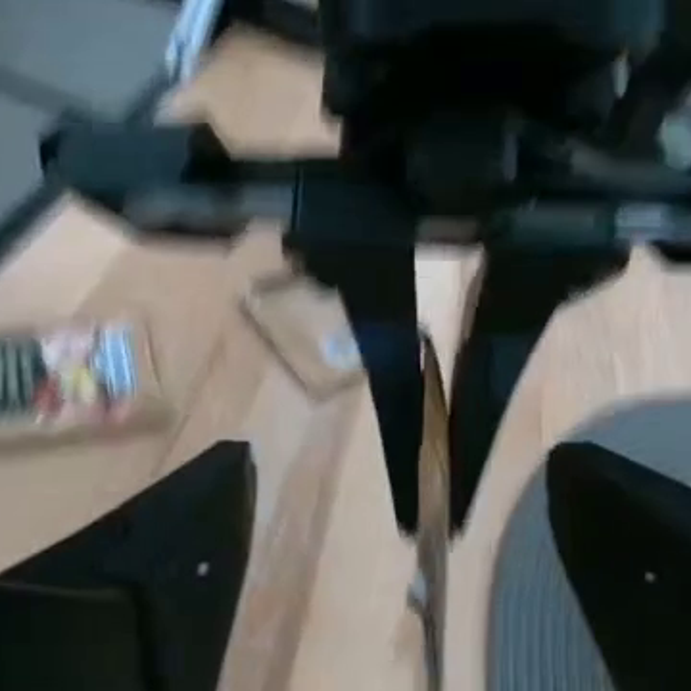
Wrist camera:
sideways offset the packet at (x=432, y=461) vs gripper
Right 11 millimetres
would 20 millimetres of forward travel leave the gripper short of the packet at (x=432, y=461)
Yes
